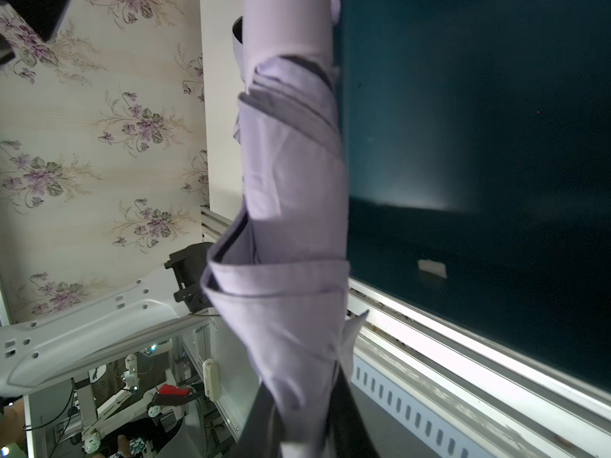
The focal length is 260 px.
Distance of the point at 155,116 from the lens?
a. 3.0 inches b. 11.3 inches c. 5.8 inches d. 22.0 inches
d. 22.0 inches

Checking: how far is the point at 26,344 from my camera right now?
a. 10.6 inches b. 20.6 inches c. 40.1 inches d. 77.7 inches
a. 10.6 inches

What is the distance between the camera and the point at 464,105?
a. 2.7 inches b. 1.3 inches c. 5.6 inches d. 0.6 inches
c. 5.6 inches

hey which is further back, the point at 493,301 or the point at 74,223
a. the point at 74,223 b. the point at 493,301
a. the point at 74,223

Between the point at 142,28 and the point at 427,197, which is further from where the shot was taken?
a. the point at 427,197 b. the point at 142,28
b. the point at 142,28

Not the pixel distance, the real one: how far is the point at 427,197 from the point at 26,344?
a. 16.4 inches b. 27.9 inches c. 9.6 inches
a. 16.4 inches

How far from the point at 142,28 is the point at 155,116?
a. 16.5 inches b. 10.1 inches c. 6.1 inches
c. 6.1 inches

